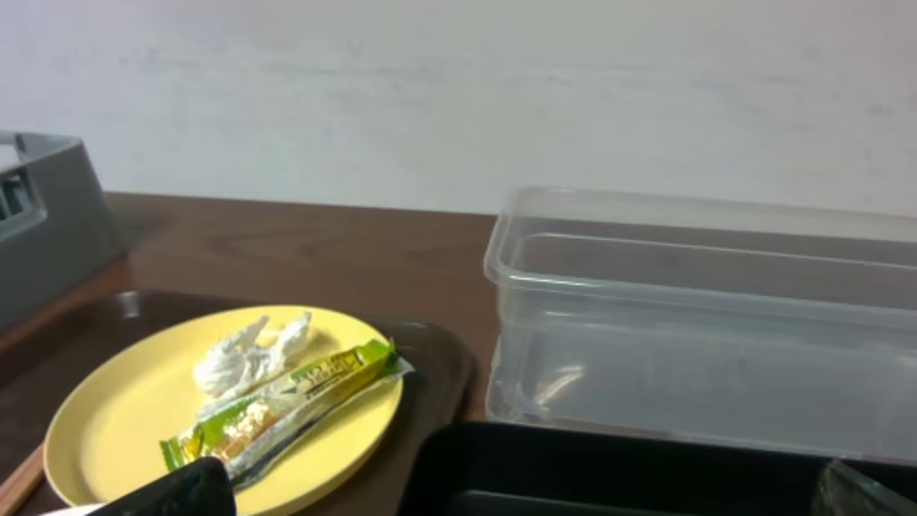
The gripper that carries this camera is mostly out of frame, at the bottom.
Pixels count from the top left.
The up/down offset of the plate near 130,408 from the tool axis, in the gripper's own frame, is 130 mm down.
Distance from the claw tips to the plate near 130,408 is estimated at 336 mm.
